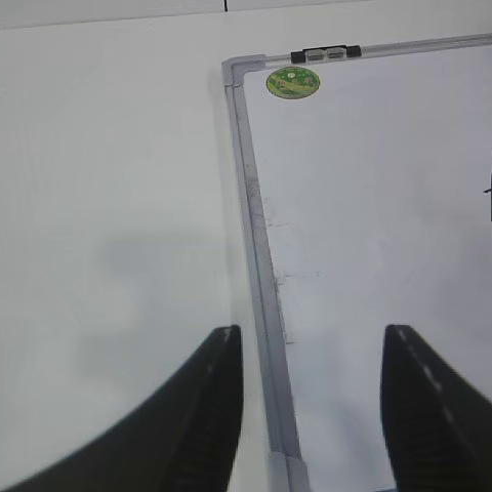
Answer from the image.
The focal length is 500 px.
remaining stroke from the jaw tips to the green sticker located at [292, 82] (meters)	0.440
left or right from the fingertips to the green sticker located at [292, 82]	left
